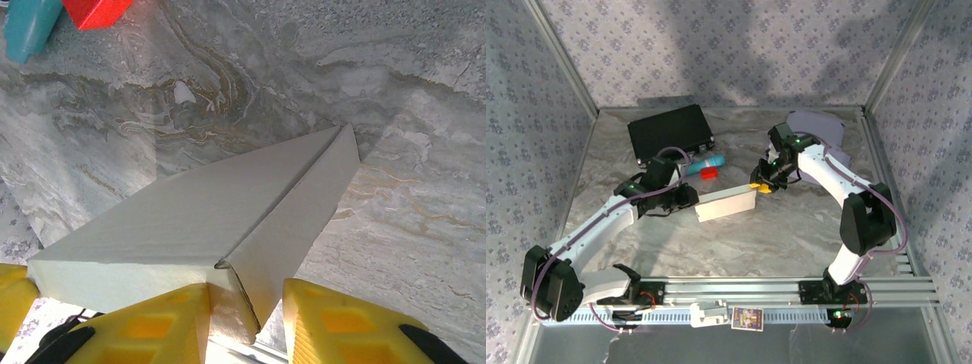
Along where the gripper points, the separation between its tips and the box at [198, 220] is 38 mm.
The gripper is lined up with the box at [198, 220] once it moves 21 mm left and 3 mm up.
